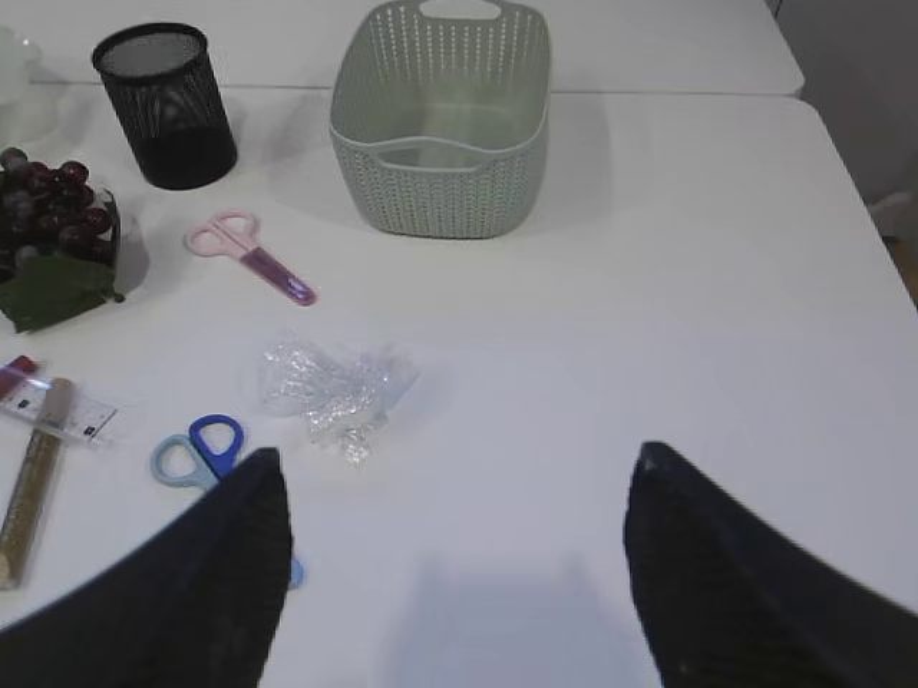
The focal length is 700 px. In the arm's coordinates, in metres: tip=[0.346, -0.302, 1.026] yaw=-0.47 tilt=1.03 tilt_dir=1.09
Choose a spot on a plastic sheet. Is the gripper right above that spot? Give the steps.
Plastic sheet: at (333, 389)
Going straight down, the gripper lands at: (445, 685)
Error right in the picture ≈ -0.070 m
Error up in the picture ≈ 0.170 m
Picture right, in the arm's axes = (cos(yaw), sin(yaw)) = (cos(-0.47), sin(-0.47)) = (0.892, -0.453)
Picture up, in the arm's axes = (-sin(yaw), cos(yaw)) = (0.453, 0.892)
Move = error right × picture right + error up × picture up = -0.070 × (0.892, -0.453) + 0.170 × (0.453, 0.892) = (0.015, 0.183) m
New position = tip + move = (0.346, -0.302) + (0.015, 0.183) = (0.361, -0.119) m
Distance to move = √(0.015² + 0.183²) = 0.184 m
Lined up (within 0.02 m)? 0.184 ≥ 0.02, so no
